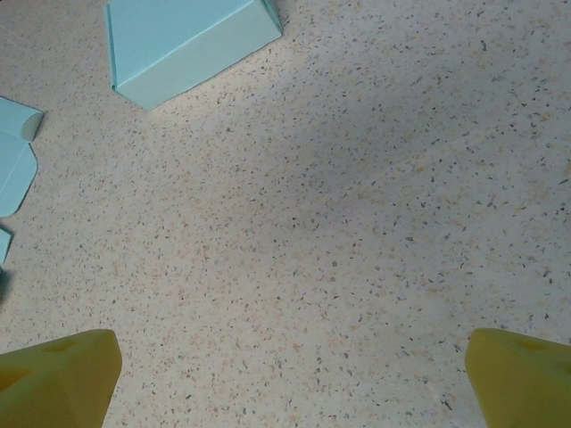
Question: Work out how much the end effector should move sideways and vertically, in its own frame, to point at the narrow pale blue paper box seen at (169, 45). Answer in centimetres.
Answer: left: 9.7 centimetres, then up: 7.3 centimetres

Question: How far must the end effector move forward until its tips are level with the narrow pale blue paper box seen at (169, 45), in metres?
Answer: around 0.245 metres

